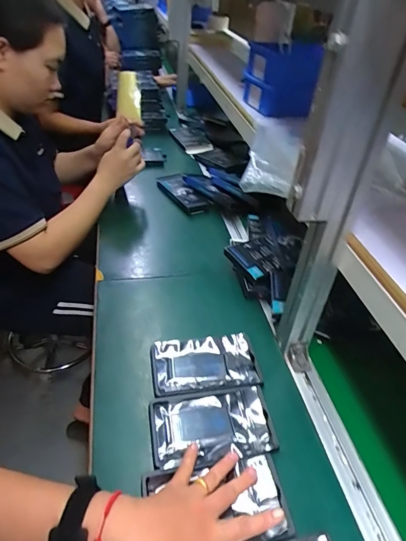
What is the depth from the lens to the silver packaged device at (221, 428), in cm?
49.3
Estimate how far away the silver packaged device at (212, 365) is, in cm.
57.2
